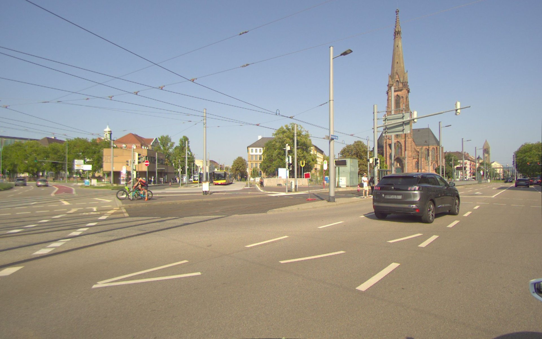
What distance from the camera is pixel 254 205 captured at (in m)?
15.8

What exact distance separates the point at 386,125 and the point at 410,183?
1453cm

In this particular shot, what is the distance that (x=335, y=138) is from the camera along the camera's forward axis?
16865 mm

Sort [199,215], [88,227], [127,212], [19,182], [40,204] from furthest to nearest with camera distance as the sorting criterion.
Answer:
1. [19,182]
2. [40,204]
3. [127,212]
4. [199,215]
5. [88,227]

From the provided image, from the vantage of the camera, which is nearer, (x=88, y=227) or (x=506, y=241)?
(x=506, y=241)

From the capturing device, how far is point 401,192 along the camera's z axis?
842cm

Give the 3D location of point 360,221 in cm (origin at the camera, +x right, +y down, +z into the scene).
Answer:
(300, 165, 956)

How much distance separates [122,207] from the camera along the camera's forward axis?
48.4 feet

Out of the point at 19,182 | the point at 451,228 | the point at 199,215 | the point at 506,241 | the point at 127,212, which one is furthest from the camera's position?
the point at 19,182

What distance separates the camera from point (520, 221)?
9.44m

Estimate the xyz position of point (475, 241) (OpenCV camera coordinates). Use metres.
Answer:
(4.87, 1.61, 6.67)

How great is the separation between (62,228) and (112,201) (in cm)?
968

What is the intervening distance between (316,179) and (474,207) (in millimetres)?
49382

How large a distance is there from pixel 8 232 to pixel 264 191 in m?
21.3

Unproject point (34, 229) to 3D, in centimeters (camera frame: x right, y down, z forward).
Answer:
(-758, 178, 882)

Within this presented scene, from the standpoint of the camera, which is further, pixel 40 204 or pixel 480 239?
pixel 40 204

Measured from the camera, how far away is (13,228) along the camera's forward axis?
29.7 ft

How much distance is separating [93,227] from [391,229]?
9370 mm

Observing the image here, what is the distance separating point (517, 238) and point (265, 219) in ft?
24.2

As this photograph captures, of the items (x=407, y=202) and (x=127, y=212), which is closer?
(x=407, y=202)

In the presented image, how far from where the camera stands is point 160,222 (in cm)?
1005

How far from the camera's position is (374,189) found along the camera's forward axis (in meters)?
9.00

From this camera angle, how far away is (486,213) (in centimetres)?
1100
